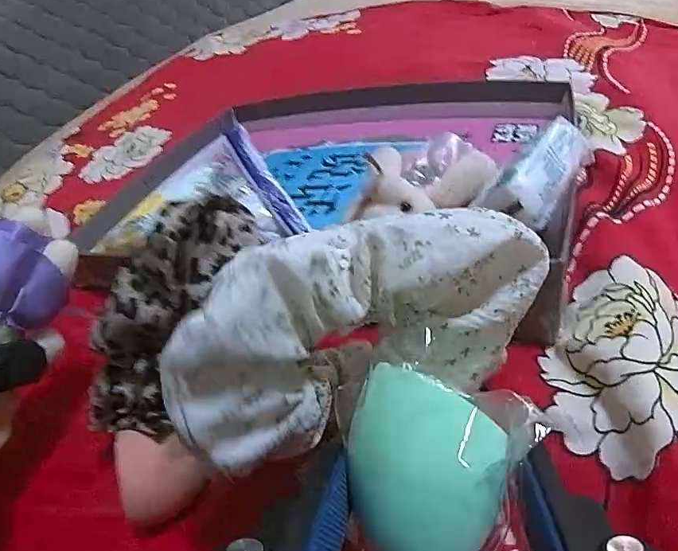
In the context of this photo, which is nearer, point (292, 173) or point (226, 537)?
point (226, 537)

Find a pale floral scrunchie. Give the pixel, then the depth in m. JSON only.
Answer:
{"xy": [346, 315], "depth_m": 0.106}

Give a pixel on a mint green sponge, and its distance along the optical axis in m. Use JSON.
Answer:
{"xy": [426, 474], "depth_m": 0.094}

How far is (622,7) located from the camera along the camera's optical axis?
0.63 metres

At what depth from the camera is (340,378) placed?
111 mm

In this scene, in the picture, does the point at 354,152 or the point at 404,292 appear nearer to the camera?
the point at 404,292

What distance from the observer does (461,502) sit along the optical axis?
0.303 feet

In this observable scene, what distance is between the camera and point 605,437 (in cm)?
13.6

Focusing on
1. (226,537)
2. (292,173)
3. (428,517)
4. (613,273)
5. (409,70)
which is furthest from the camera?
(409,70)

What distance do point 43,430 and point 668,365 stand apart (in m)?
0.29

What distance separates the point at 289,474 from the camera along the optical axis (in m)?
0.17

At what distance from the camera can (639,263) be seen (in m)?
0.18

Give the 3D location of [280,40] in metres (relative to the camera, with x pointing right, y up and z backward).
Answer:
(-0.098, 0.341, -0.653)

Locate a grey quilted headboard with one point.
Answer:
(4, 11)

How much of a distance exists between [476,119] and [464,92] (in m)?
0.02

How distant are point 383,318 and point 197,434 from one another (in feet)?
0.16

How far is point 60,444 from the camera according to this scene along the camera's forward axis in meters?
0.21

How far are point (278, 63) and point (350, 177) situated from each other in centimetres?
33.8

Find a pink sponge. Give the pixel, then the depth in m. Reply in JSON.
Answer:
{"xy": [154, 474], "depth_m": 0.153}

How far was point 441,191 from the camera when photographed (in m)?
0.23

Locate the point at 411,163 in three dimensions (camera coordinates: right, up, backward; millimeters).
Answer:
(36, 58, -246)

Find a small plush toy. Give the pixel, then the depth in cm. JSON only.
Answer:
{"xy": [394, 188], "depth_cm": 21.2}
